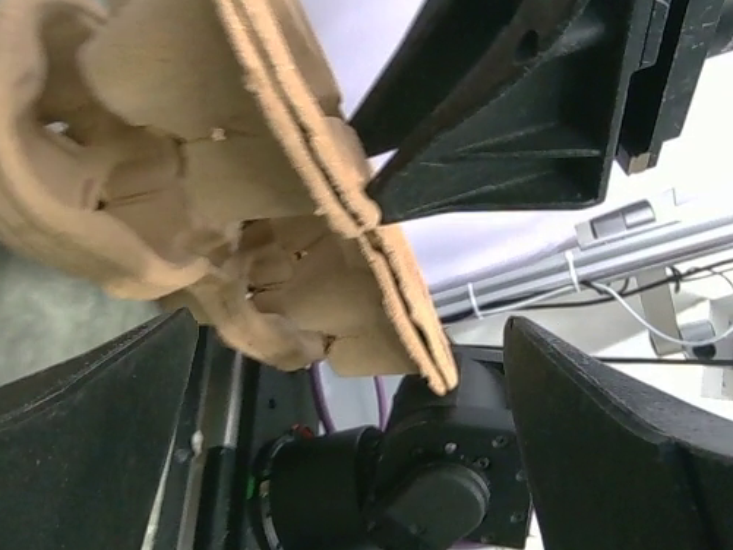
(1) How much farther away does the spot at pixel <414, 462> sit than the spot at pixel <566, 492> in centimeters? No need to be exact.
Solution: Close to 14 cm.
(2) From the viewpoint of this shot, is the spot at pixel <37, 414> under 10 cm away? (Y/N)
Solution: Y.
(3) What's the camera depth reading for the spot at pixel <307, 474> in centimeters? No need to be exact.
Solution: 28 cm.
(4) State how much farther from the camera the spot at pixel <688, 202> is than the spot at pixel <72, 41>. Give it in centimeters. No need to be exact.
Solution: The spot at pixel <688, 202> is 37 cm farther back.
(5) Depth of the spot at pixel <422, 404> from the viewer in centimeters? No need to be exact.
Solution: I'd say 25 cm.
